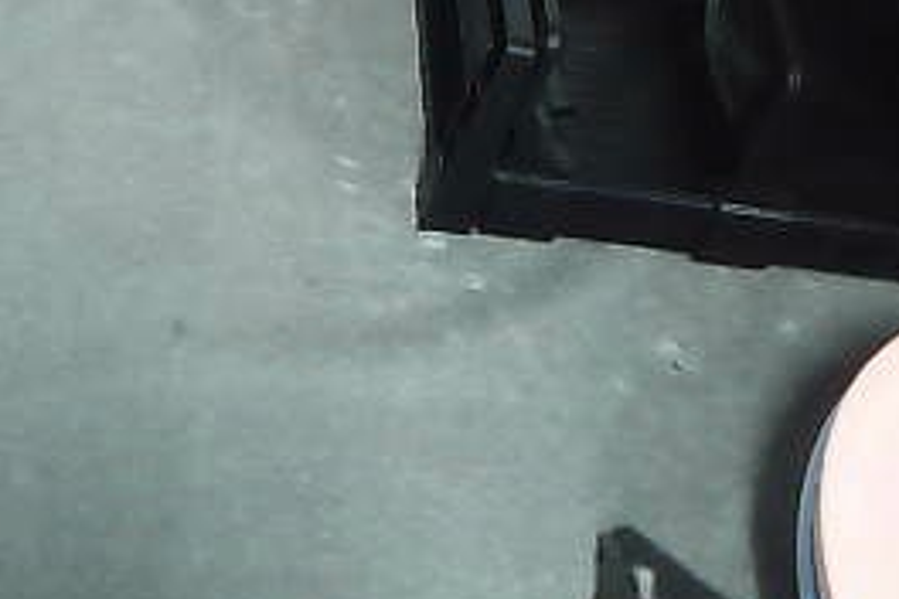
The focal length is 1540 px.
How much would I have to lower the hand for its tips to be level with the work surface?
23.5 cm
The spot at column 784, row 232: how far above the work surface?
1.7 cm
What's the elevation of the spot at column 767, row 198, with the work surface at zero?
2.2 cm
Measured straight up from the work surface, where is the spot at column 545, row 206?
1.6 cm
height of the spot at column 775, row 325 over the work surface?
0.0 cm
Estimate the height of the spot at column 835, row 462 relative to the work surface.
1.9 cm
